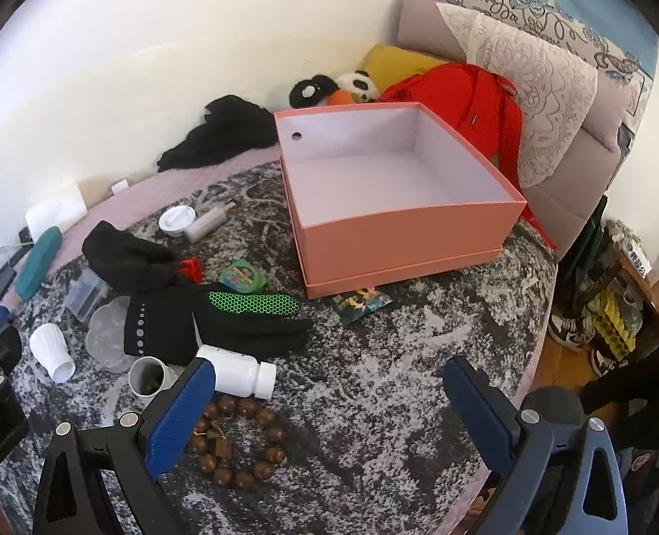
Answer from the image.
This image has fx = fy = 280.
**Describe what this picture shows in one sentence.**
Two gripper jaws reach toward a black and white patterned surface holding an open pink box, dark gloves, a white bottle, a loop of brown beads and other small items, with a red bag and a sofa behind.

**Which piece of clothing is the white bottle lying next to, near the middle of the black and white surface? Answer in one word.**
Glove

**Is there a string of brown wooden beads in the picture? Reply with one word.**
Yes

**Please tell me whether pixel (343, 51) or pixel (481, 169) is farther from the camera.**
It would be pixel (343, 51).

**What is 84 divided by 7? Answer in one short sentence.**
84 divided by 7 is 12.

